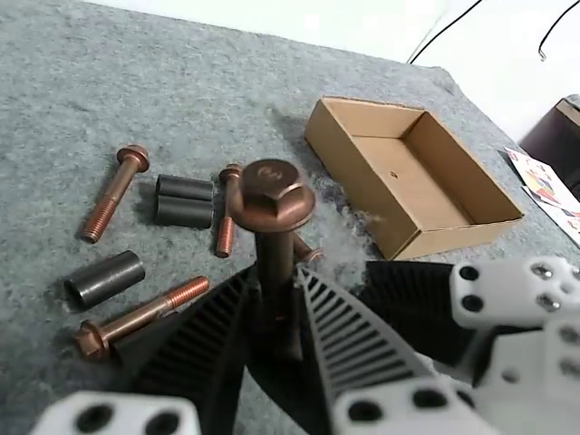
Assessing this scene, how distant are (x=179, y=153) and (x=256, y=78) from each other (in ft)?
0.52

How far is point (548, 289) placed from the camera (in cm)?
10.3

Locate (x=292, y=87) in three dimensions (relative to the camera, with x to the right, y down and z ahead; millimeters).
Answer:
(2, -138, 437)

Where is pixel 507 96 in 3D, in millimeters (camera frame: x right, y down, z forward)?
(472, -261, 890)

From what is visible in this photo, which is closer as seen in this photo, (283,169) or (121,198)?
(283,169)

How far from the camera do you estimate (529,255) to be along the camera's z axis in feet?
1.31

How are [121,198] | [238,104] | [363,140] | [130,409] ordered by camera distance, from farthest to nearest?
[363,140], [238,104], [121,198], [130,409]

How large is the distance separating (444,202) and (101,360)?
0.33m

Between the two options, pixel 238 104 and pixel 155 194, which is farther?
pixel 238 104

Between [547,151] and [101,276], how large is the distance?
3.864 feet

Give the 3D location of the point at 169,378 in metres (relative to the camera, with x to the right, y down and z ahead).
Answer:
(-0.025, 0.033, 0.083)

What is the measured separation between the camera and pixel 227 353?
0.307ft

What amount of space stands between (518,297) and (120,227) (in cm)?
20.3

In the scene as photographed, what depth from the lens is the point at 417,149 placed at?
444 mm

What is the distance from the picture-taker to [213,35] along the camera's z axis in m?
0.44

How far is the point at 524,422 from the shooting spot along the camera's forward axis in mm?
87

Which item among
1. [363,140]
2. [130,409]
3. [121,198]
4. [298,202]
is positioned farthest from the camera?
[363,140]

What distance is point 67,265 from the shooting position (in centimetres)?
20.7

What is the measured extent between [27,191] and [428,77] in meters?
0.59

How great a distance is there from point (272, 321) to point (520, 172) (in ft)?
1.70

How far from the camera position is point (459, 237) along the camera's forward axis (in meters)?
0.33

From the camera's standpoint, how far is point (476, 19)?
662mm

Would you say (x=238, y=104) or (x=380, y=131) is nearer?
(x=238, y=104)
